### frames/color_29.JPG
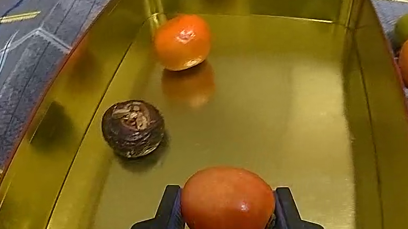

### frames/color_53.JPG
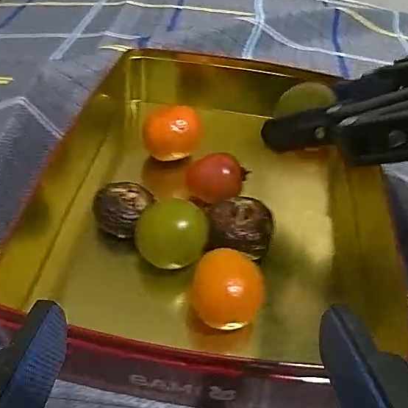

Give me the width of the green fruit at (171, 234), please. About 37 millimetres.
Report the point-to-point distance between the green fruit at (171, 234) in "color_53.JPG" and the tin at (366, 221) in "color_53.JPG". It's about 113 millimetres.
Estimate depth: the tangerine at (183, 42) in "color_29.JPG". Roughly 197 millimetres from the viewpoint.
